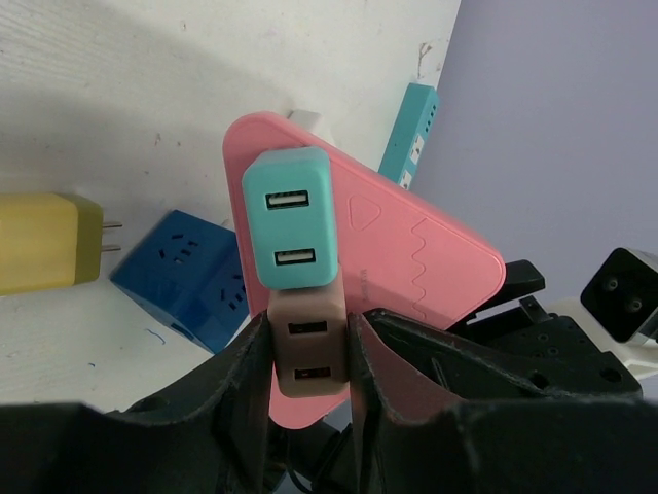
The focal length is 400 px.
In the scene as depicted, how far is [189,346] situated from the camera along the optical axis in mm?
312

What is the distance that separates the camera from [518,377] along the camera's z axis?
0.165 metres

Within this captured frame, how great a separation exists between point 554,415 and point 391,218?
0.122 metres

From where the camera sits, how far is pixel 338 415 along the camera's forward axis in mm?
631

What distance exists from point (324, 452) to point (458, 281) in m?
0.347

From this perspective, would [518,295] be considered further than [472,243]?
Yes

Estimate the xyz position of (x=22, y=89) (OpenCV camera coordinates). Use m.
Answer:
(-0.135, -0.069, 0.171)

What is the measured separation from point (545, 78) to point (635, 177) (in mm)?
190

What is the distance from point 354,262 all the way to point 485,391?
7.9 centimetres

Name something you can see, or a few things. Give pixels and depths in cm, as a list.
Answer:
- teal plug (293, 232): 12.1 cm
- brown plug (308, 351): 13.2 cm

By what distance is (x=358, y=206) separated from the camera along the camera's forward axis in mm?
149

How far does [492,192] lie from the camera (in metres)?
0.633

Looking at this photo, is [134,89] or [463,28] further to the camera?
[463,28]

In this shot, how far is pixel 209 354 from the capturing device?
1.098 feet

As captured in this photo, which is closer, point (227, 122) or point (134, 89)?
point (134, 89)

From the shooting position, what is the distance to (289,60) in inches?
12.12

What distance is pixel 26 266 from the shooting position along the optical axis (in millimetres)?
170

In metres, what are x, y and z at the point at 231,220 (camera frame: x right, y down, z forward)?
(-0.080, -0.023, 0.308)
